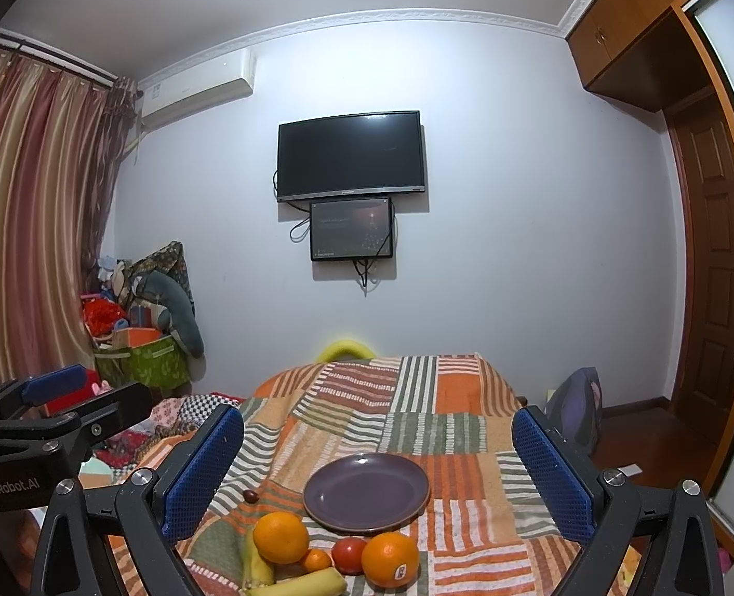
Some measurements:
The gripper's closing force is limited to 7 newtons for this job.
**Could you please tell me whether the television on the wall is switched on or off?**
The television appears to be switched off, as its screen is dark.

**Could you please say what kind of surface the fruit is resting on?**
The fruit is resting on a patchwork-patterned cloth.

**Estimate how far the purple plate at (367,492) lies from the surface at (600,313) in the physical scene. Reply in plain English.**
Just about 1.66 m.

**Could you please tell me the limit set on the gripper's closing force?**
7 newtons

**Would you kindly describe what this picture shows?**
A robot's blue-padded grippers reach toward a plate and some fruit on a patchwork cloth, in a room with a wall-mounted television, an air conditioner and striped curtains.

